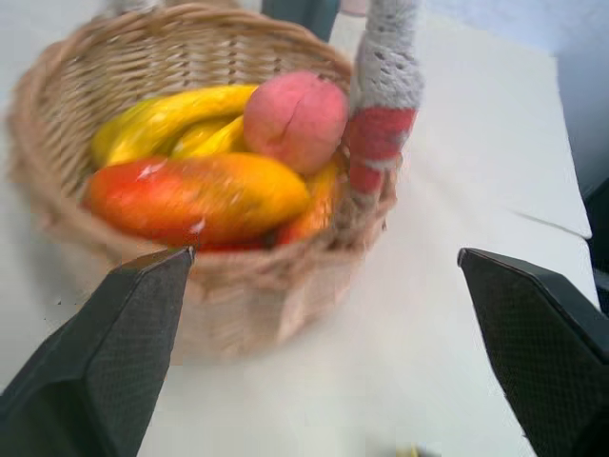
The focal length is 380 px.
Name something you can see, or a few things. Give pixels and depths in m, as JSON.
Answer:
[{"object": "long mango", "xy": [200, 196], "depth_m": 0.183}, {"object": "round peach", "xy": [296, 117], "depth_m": 0.218}]

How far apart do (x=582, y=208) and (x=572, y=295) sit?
0.377 meters

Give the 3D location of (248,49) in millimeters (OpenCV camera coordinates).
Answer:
(-37, -132, 278)

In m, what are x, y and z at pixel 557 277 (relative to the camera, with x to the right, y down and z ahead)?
(0.050, 0.010, 0.073)

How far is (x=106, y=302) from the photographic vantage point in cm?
6.6

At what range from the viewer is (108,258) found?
153mm

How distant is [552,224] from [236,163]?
0.992 feet

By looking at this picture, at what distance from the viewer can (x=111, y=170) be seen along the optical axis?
184 mm

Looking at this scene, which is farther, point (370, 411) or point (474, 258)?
point (370, 411)

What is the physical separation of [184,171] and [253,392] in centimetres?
12.3

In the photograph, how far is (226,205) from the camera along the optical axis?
0.187m

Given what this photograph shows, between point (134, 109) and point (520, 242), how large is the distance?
0.315 m

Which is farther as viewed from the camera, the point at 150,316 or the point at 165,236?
the point at 165,236

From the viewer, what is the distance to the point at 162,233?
178mm

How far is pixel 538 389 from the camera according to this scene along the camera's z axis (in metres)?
0.069

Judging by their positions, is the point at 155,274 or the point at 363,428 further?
the point at 363,428

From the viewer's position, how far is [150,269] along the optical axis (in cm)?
7.7

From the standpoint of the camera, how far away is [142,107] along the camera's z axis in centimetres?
23.3
